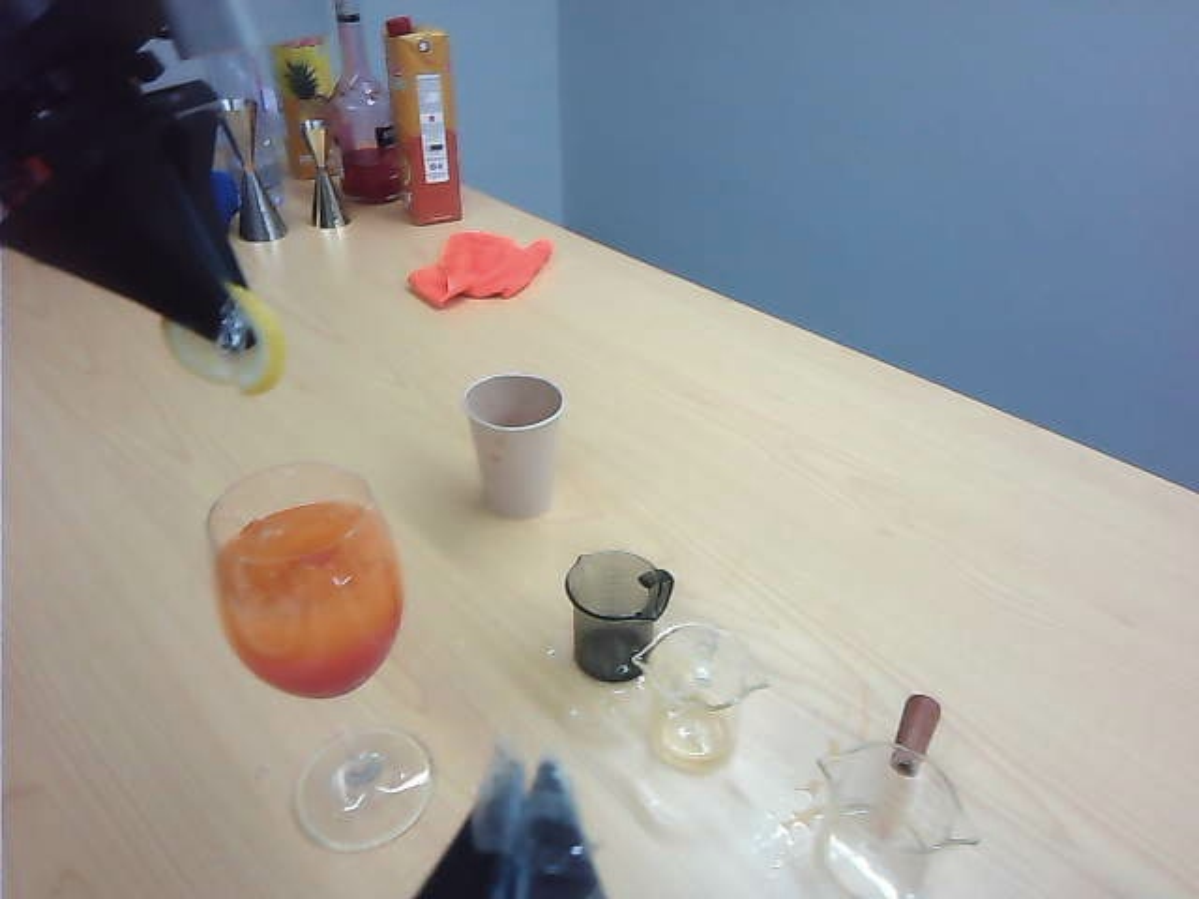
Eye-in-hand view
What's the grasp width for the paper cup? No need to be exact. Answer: 58 millimeters, roughly.
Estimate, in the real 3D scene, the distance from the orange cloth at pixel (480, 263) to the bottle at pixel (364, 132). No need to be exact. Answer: Roughly 330 millimeters in a straight line.
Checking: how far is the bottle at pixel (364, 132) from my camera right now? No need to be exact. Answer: Depth: 1162 millimeters.
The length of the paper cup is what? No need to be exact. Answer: My estimate is 109 millimeters.
